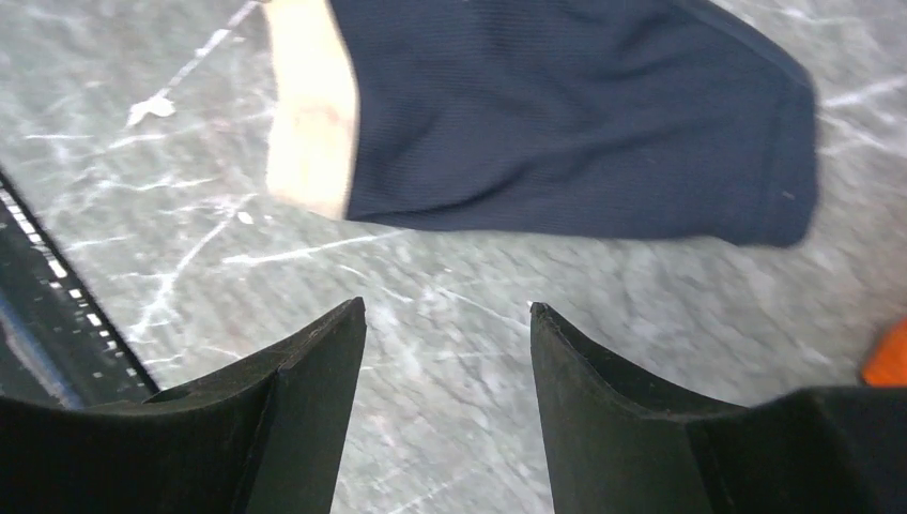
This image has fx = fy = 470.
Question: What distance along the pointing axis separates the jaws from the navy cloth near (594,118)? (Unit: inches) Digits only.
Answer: 4.0

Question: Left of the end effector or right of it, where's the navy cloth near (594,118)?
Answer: right

